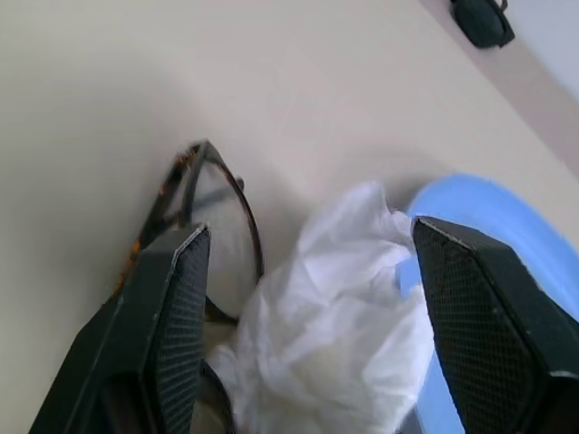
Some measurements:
Q1. From this vantage point, how far off is pixel x=134, y=107? A rough figure will do.
A1. 17 cm

Q2. Let me know whether pixel x=152, y=406 is farther from the camera than 3.2 cm.
A2. yes

Q3. Distance, pixel x=152, y=406 to pixel x=297, y=199? A rough figure will do.
A3. 15 cm

